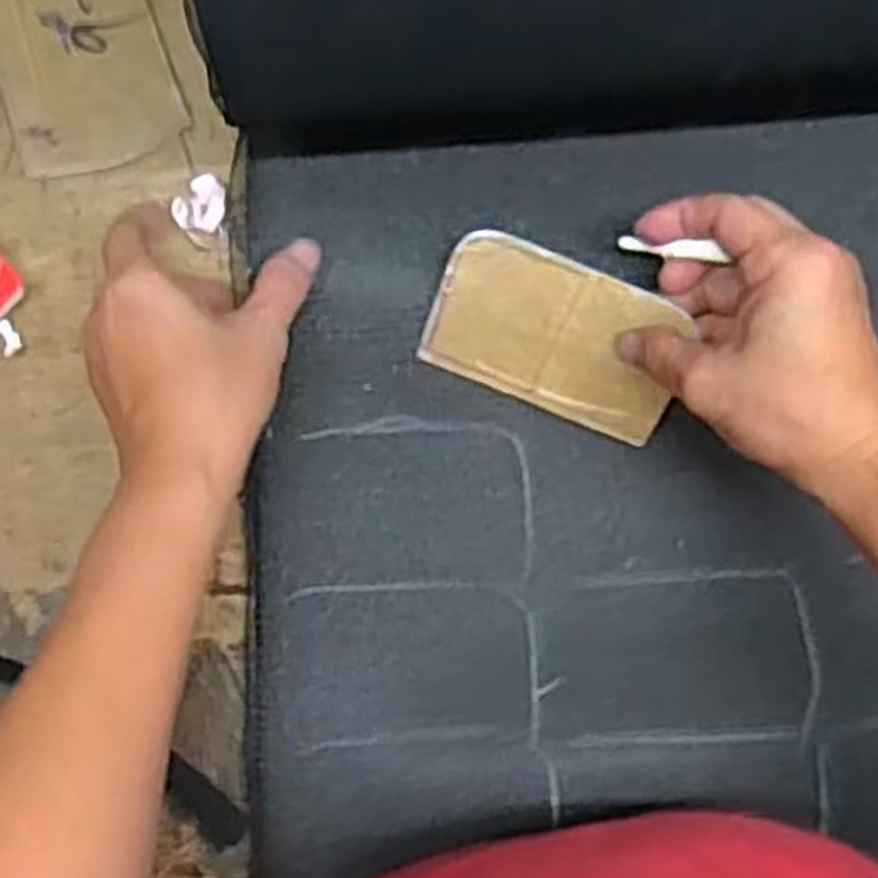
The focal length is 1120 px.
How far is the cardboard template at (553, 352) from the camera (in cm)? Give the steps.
Edge pixels: (432, 300), (668, 395)
Real size: about 10.2 cm
Apparent size = sqrt((668 - 432)^2 + (395 - 300)^2) = 254 px
Distance from the camera = focal length * real size / apparent size = 1120 * 10.2 / 254 = 45.0 cm
